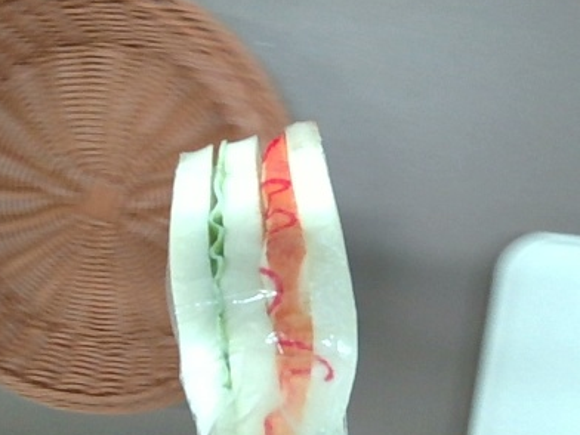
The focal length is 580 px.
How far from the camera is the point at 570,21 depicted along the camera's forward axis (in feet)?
1.304

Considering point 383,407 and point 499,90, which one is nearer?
point 499,90

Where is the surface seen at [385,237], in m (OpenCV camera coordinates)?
(0.071, 0.015, 0.425)

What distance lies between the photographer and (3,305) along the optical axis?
435mm

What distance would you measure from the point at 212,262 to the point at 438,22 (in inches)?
12.02

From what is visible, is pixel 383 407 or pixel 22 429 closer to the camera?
pixel 383 407

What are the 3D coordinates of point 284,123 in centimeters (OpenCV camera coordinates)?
(-0.3, -5.7, 36.3)

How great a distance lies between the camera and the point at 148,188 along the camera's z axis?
0.419 meters

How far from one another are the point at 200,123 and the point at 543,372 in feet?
1.039

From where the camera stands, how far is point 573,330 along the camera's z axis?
41.9cm

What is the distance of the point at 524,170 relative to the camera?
1.349 feet

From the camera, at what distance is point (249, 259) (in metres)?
0.167

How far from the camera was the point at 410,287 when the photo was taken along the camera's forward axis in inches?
16.85

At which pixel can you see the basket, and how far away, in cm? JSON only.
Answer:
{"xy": [28, 176], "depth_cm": 42.8}

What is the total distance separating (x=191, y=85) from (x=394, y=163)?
15.2 centimetres

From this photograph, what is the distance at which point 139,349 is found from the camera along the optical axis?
16.99 inches

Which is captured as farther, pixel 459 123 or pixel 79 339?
pixel 79 339

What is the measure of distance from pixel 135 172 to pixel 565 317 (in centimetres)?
33.5

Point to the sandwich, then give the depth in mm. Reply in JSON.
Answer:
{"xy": [262, 326], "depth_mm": 153}
